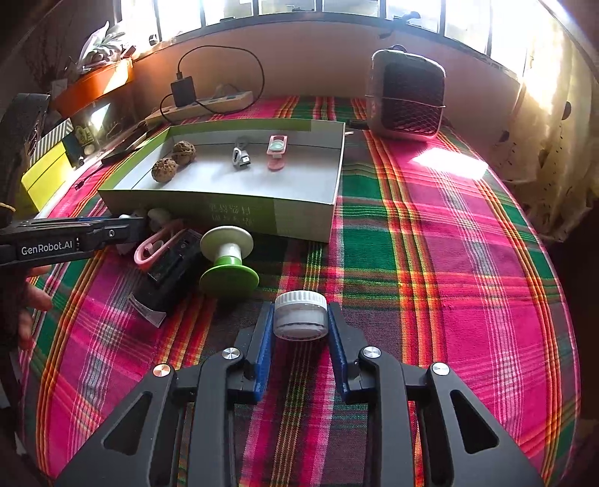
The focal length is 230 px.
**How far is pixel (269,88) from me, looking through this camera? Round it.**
~0.45 meters.

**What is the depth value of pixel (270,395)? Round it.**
~0.10 meters.

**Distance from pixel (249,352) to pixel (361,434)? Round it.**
~0.07 meters.

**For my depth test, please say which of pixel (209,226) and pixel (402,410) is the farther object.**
Pixel (209,226).

